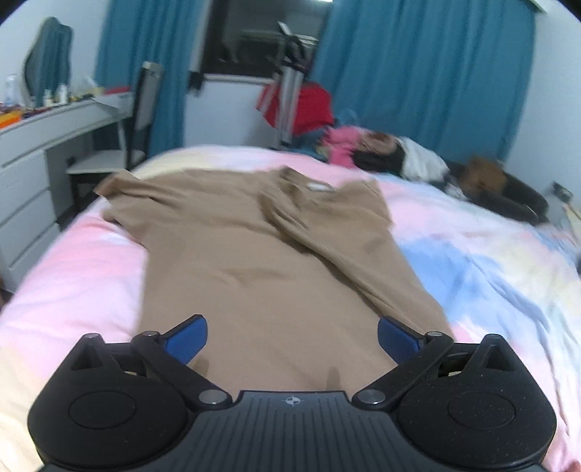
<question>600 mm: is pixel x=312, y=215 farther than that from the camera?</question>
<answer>No</answer>
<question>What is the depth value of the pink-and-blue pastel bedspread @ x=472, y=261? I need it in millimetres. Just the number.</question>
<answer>462</answer>
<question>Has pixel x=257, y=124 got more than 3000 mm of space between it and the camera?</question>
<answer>No</answer>
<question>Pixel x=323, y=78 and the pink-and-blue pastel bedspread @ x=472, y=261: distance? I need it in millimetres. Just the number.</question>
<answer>1379</answer>
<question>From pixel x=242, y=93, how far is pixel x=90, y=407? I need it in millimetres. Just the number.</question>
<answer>1786</answer>
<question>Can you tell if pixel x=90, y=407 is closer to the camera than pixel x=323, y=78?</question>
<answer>Yes</answer>
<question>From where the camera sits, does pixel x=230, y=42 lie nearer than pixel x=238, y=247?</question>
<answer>No</answer>
